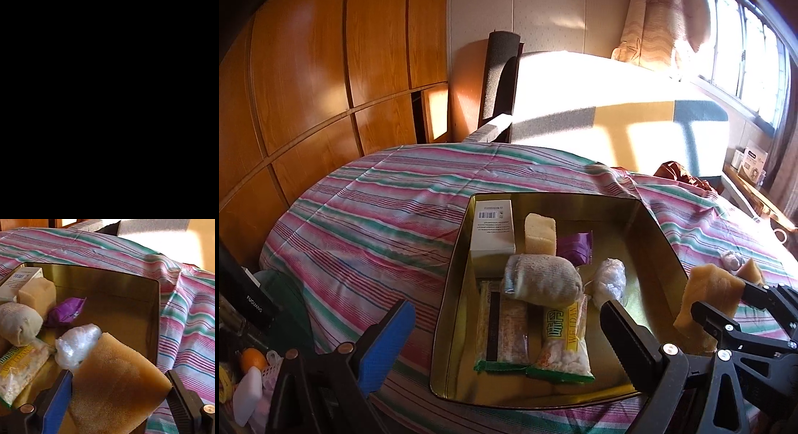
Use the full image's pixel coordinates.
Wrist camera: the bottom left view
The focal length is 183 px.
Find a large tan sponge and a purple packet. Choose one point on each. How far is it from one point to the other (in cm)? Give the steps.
Large tan sponge: at (116, 390), depth ≈ 10.7 cm
Purple packet: at (65, 311), depth ≈ 25.1 cm
Gap across the image ≈ 9.3 cm
Depth gap = 25.1 − 10.7 = 14.4 cm
Straight-line distance = √(gap across the image² + depth gap²) = √(9.3² + 14.4²) = 17.1 cm
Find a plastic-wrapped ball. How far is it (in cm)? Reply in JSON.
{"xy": [77, 345], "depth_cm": 21.8}
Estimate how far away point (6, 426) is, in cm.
6.2
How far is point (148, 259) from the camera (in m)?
0.470
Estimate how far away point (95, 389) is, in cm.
10.9
